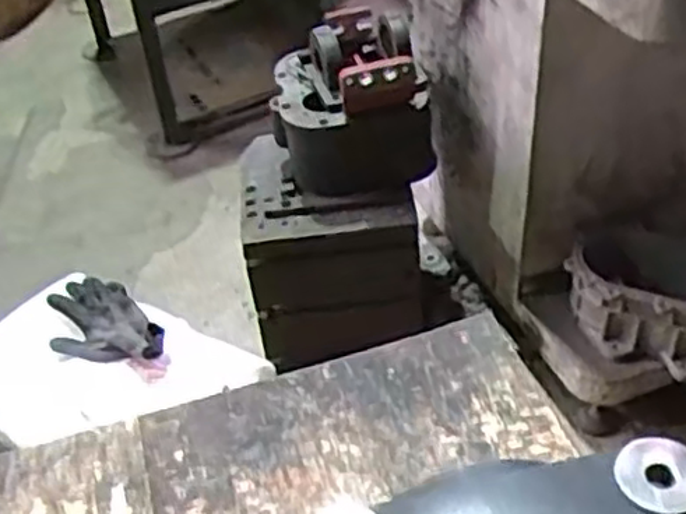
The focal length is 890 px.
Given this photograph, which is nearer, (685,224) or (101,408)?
(101,408)

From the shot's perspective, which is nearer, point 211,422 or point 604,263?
point 211,422

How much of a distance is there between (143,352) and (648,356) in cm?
75.4

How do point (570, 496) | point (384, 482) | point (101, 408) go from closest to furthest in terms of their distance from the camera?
point (570, 496) < point (384, 482) < point (101, 408)

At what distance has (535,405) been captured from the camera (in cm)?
82.3

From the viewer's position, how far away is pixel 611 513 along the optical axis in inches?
21.70

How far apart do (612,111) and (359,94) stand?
14.28 inches

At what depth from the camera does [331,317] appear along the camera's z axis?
148.8 cm

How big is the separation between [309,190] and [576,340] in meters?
0.49

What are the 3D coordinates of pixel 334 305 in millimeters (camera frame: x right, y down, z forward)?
(-14, 80, 1475)

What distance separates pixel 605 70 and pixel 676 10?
279mm

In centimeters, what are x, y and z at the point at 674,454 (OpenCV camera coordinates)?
(21.2, 12.7, 57.9)

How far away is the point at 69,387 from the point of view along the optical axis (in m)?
1.12

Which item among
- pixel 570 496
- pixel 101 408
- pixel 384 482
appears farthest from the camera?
pixel 101 408

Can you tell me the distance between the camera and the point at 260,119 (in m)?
2.35

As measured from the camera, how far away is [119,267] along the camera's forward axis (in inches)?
72.78

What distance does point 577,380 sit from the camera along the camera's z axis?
138.6 cm

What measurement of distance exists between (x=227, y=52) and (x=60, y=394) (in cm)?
169.5

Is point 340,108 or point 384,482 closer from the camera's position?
point 384,482

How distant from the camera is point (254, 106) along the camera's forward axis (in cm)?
239.3

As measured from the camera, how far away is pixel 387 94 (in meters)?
1.34

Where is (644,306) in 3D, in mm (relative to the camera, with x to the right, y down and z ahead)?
(437, 72, 1307)

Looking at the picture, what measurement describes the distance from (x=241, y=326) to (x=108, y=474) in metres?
0.97
